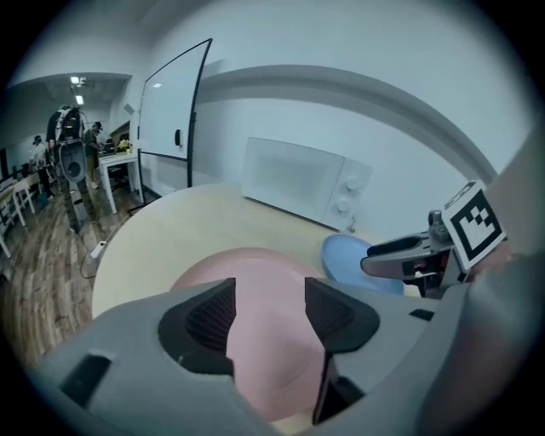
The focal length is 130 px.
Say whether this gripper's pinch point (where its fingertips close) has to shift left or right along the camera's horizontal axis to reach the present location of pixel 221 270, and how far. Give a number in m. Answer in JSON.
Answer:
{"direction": "left", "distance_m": 0.097}

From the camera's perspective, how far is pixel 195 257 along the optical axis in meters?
0.24

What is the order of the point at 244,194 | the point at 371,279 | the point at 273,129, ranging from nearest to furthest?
the point at 371,279 → the point at 244,194 → the point at 273,129

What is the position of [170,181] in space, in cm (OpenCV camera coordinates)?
(-132.7, -44.8, 139.2)

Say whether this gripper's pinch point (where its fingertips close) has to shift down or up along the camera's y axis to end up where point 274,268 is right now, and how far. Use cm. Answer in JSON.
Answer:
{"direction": "down", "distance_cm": 4.7}

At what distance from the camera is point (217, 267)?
20.6cm

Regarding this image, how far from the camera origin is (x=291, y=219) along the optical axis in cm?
47.7

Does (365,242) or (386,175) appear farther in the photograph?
(386,175)

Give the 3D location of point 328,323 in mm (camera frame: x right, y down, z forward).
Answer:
(34, 65, 61)

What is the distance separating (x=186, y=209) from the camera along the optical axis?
38.8 cm

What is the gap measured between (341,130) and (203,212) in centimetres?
82.7

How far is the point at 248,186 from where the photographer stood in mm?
516

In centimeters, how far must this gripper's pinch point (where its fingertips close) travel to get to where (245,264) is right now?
13.8

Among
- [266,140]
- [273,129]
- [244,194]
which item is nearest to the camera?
[266,140]

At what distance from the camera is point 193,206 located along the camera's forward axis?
41.3 cm

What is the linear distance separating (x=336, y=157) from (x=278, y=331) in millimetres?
450

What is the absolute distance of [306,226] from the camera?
1.466ft

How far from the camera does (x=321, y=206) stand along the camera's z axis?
0.43 m

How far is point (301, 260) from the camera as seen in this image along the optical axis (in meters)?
0.30

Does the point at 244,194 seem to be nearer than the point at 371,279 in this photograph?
No

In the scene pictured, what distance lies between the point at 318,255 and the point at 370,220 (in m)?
0.66

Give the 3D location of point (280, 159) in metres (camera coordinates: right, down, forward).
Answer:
(0.028, -0.198, 0.428)

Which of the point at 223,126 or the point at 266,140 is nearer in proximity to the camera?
the point at 266,140

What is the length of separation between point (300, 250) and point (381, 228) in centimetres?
76.0

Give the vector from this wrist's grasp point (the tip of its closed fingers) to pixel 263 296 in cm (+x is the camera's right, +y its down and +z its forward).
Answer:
(-2.3, 8.1, 8.2)

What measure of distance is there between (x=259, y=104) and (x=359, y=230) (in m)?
0.99

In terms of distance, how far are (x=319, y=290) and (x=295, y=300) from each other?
0.485 ft
